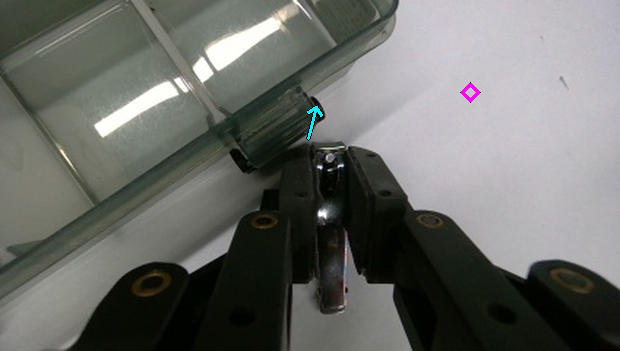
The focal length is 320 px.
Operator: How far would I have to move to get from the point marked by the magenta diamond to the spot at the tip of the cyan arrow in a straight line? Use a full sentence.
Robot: From the point marked by the magenta diamond to the spot at the tip of the cyan arrow it is 72 mm.
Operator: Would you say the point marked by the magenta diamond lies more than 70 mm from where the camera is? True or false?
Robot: True
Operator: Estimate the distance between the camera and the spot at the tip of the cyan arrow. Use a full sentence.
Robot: The depth of the spot at the tip of the cyan arrow is 79 mm.
